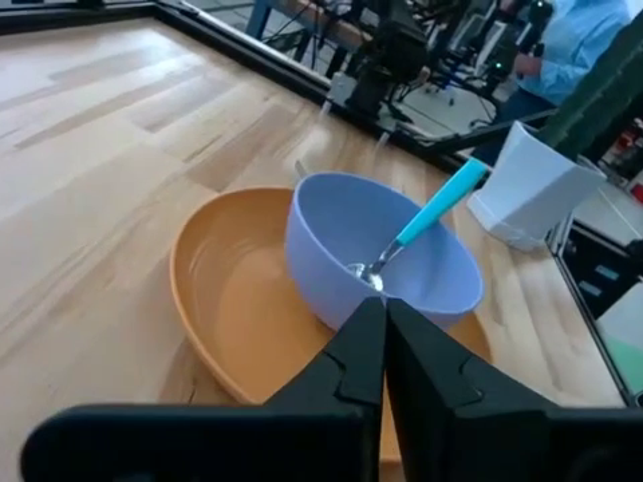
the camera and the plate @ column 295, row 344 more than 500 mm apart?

No.

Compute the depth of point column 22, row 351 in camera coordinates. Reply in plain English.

Around 218 mm.

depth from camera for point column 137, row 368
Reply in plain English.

233 mm from the camera.

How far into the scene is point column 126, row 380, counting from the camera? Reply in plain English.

Depth: 226 mm.

